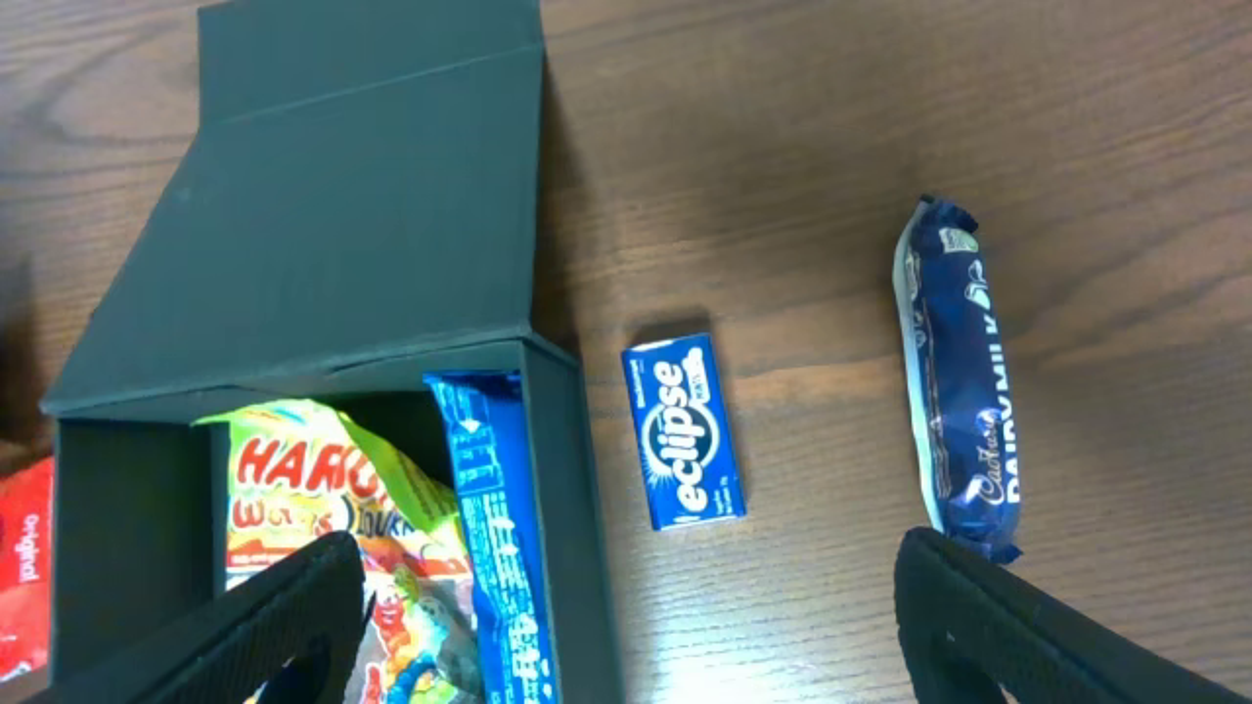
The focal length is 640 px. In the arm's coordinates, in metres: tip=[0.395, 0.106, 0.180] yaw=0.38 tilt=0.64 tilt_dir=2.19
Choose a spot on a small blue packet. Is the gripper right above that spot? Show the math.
Small blue packet: pixel (949, 325)
Where the gripper would land: (693, 511)
Offset right in the picture: about 0.102 m
Offset up in the picture: about 0.074 m
Picture right, in the arm's axes = (cos(yaw), sin(yaw)) = (cos(0.38), sin(0.38)) = (0.929, 0.371)
Picture up, in the arm's axes = (-sin(yaw), cos(yaw)) = (-0.371, 0.929)
Move = offset right * picture right + offset up * picture up = 0.102 * (0.929, 0.371) + 0.074 * (-0.371, 0.929) = (0.067, 0.107) m
Goal = tip + move = (0.395, 0.106) + (0.067, 0.107) = (0.462, 0.213) m
Distance to move = sqrt(0.067^2 + 0.107^2) = 0.126 m
Lined up (within 0.02 m)? 0.126 >= 0.02, so no
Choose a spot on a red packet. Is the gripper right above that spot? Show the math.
Red packet: pixel (32, 636)
Where the gripper would land: (693, 511)
Offset right in the picture: about -0.301 m
Offset up in the picture: about -0.061 m
Picture right, in the arm's axes = (cos(yaw), sin(yaw)) = (cos(0.38), sin(0.38)) = (0.929, 0.371)
Picture up, in the arm's axes = (-sin(yaw), cos(yaw)) = (-0.371, 0.929)
Move = offset right * picture right + offset up * picture up = -0.301 * (0.929, 0.371) + (-0.061) * (-0.371, 0.929) = (-0.257, -0.168) m
Goal = tip + move = (0.395, 0.106) + (-0.257, -0.168) = (0.138, -0.062) m
Distance to move = sqrt((-0.257)^2 + (-0.168)^2) = 0.307 m
Lined up (within 0.02 m)? 0.307 >= 0.02, so no
